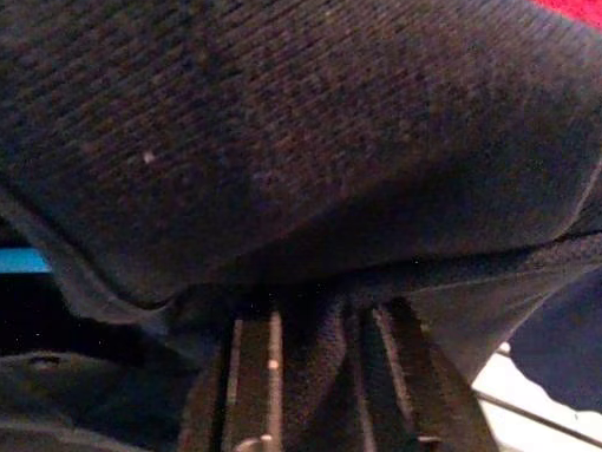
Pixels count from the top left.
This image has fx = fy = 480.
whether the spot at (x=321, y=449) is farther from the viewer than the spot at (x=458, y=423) Yes.
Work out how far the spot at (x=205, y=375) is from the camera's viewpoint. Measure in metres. Roughly 0.070 m from the viewpoint.
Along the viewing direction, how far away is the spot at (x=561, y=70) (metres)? About 0.066 m from the camera.
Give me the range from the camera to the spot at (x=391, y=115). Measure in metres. It's about 0.061 m away.
